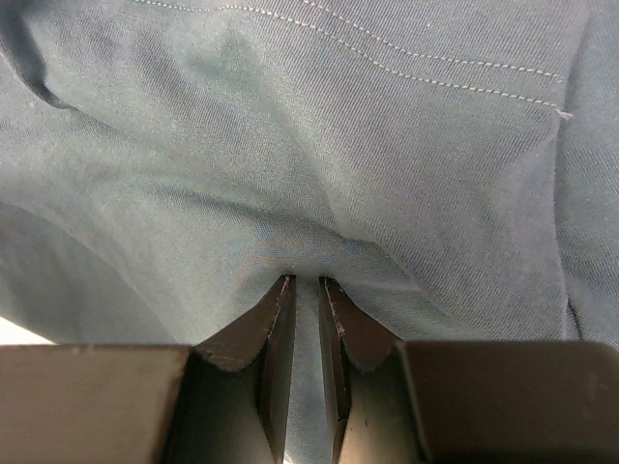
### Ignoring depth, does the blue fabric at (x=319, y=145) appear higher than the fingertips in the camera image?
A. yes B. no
A

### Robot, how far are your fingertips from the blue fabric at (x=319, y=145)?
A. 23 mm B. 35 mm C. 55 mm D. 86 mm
C

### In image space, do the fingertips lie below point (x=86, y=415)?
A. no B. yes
A

